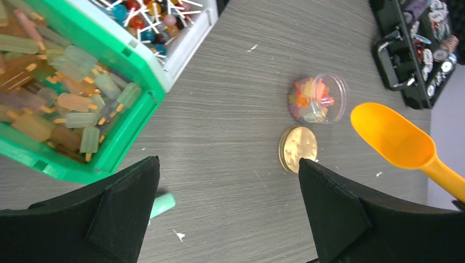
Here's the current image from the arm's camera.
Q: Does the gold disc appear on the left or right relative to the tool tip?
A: right
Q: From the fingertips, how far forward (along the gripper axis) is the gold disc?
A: around 168 mm
